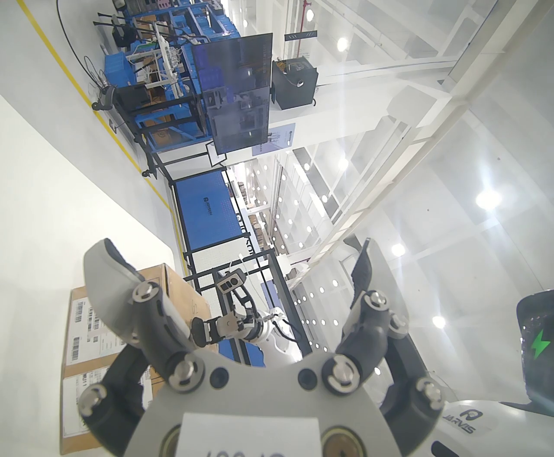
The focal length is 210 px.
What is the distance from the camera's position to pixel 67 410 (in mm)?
238

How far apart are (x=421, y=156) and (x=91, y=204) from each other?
24.360 feet

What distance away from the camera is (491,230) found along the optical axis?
14.311ft

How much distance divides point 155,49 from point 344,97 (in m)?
3.279

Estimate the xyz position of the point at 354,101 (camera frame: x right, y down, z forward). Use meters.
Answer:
(1.718, -2.501, 3.856)

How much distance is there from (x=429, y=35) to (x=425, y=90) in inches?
67.97

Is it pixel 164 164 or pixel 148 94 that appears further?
pixel 164 164

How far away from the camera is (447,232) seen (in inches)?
211.53

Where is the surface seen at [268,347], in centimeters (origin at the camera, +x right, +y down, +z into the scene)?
(1.0, 27.6, 49.1)

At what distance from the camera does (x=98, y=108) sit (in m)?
1.850

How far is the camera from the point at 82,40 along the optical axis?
193.6cm

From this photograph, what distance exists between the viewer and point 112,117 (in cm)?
223.5

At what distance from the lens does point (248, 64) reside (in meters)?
2.163

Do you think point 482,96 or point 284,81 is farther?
point 482,96

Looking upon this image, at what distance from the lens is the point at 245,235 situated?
11.907ft

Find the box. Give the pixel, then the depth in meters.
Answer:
(82,328), 0.302 meters

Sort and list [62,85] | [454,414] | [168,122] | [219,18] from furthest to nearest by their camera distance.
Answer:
[219,18] > [168,122] > [62,85] > [454,414]

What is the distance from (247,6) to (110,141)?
7.009 m
